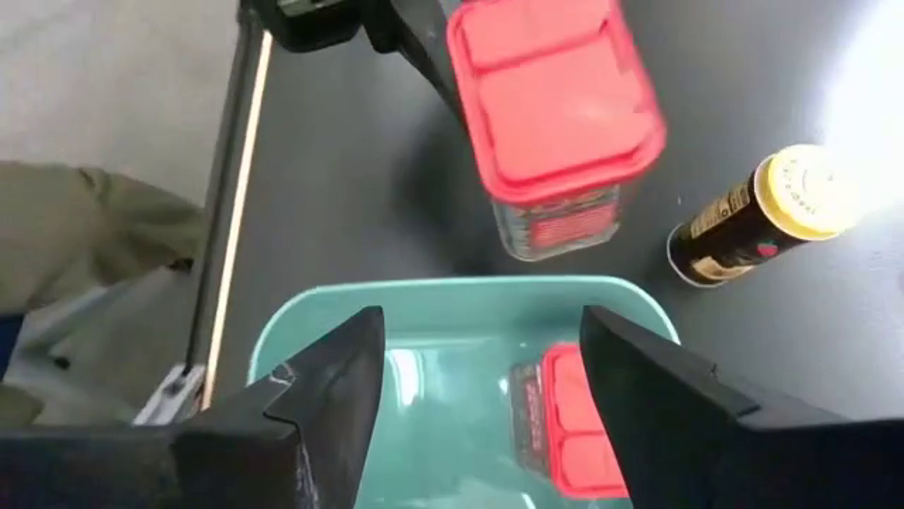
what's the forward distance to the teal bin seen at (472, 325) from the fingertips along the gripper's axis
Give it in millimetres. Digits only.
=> 161
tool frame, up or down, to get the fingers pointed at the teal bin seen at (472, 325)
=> down
